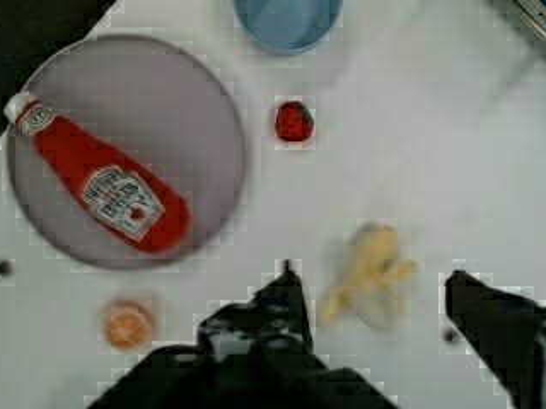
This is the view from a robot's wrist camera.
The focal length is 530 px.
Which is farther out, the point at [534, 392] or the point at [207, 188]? The point at [207, 188]
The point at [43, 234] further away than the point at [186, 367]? Yes
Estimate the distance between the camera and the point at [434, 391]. Around 56.7 cm
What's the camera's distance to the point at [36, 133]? Around 52.0 cm
